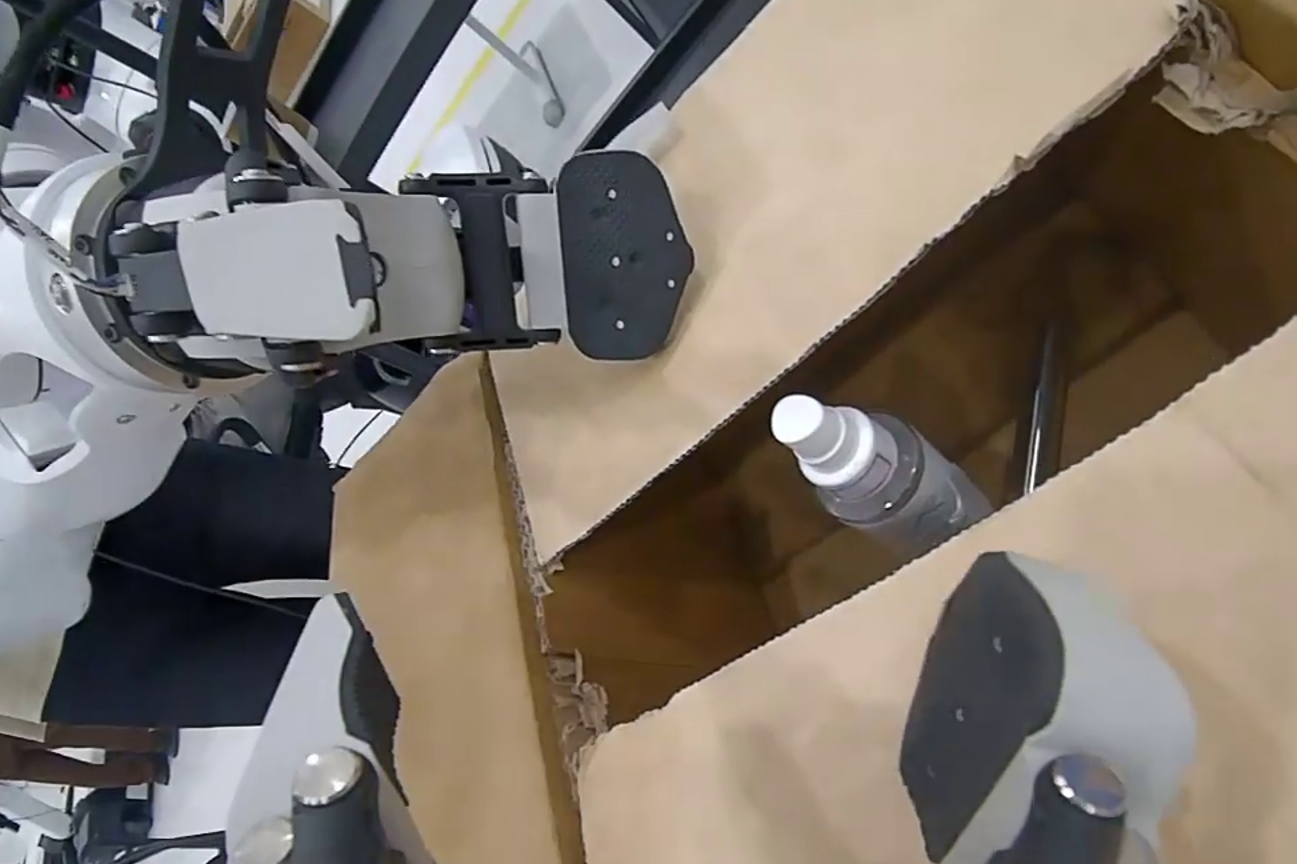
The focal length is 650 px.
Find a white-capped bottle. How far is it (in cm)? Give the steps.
Pixel: (861, 475)
Opposite edges: (832, 516), (911, 426)
Size in pixels = √((911 − 832)² + (516 − 426)²) = 120 px
Real size ≈ 4.0 cm
Distance = focal length × real size ÷ size in pixels = 650 × 4.0 ÷ 120 = 21.7 cm
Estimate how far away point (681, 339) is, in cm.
20.9
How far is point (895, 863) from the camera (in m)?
0.132
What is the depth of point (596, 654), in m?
0.234
